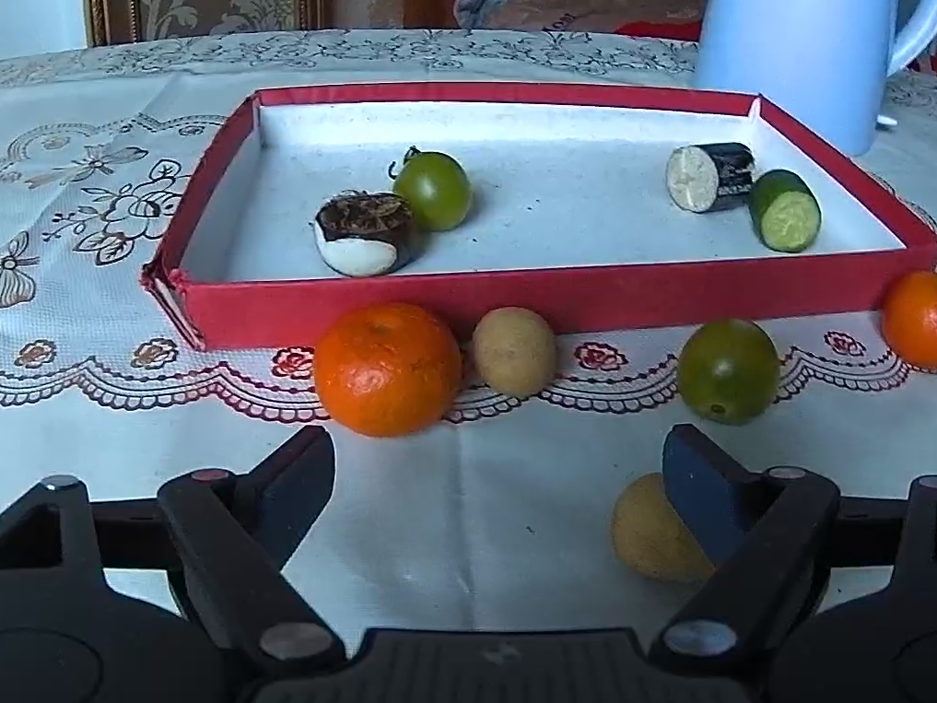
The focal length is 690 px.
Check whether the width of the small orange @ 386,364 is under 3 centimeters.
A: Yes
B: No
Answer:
B
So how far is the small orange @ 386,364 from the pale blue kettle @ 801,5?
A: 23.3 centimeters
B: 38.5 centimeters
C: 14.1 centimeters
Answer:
B
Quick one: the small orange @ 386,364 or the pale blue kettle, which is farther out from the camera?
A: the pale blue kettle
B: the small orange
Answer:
A
